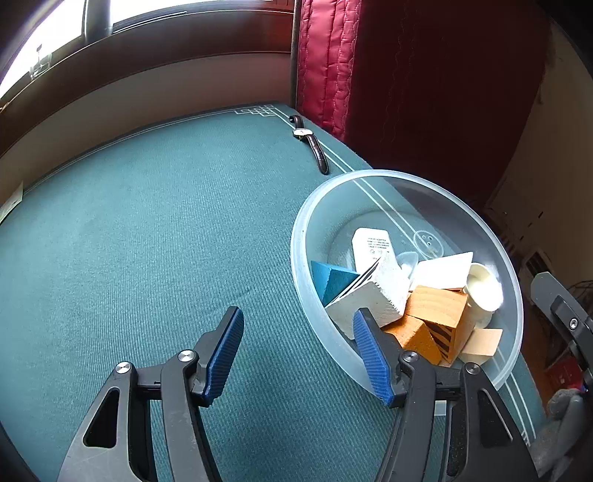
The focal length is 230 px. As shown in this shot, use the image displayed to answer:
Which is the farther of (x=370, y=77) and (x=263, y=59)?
(x=263, y=59)

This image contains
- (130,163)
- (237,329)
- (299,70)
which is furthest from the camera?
(299,70)

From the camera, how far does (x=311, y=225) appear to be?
16.6 cm

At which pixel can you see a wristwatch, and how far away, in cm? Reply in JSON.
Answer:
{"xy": [311, 143], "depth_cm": 27.5}

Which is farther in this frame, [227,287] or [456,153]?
[456,153]

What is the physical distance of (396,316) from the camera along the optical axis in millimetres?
118

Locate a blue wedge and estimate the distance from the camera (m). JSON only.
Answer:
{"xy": [330, 278], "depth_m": 0.142}

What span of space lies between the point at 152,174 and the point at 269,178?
0.498ft

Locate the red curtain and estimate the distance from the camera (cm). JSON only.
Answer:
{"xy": [334, 67], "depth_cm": 26.6}

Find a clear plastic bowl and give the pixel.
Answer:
[298, 256]

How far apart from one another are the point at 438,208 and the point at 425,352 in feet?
0.581

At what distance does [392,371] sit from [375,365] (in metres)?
0.011

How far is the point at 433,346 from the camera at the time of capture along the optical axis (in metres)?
0.115

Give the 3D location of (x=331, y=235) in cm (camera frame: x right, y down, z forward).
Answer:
(3.0, -1.3, 19.6)

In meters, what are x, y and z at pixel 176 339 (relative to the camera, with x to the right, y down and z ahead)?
(-0.080, 0.059, 0.129)

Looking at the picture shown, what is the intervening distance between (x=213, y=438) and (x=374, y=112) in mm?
422

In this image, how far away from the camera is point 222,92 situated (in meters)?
0.384

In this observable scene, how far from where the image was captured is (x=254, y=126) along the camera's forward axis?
1.094 feet

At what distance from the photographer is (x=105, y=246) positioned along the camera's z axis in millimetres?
164

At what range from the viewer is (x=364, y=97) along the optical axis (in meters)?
0.275

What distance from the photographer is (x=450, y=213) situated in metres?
0.215
